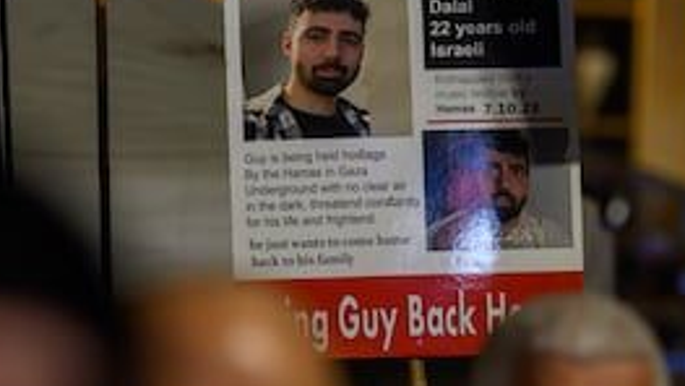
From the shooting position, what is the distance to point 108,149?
11338 millimetres

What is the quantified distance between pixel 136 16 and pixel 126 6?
0.05 meters

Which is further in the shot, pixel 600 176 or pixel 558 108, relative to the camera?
pixel 600 176

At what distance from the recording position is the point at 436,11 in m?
10.7

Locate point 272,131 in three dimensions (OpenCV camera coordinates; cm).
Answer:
(-12, -11, 1057)

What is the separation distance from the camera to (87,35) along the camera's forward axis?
1186 cm

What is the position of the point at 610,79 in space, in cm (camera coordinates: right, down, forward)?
(112, -47, 2530)

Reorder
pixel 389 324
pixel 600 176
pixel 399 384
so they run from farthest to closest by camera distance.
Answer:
1. pixel 600 176
2. pixel 399 384
3. pixel 389 324

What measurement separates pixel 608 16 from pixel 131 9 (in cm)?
1358

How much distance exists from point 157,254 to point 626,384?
14.2 ft

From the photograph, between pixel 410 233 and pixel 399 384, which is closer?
pixel 410 233

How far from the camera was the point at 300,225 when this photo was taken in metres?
10.6

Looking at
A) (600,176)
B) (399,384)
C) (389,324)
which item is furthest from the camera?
(600,176)

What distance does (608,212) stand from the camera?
16205 millimetres

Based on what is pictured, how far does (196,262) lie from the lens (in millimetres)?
11592

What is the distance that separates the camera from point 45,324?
11.1 feet

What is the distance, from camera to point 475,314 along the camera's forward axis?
10.6m

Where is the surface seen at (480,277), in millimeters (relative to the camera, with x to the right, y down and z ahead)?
(243, 149, 10643)

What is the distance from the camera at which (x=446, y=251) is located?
35.0ft

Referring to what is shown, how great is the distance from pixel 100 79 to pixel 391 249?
946 millimetres

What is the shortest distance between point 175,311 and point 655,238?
1740 centimetres

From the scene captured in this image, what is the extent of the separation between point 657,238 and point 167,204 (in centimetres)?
959

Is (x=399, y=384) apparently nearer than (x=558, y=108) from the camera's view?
No
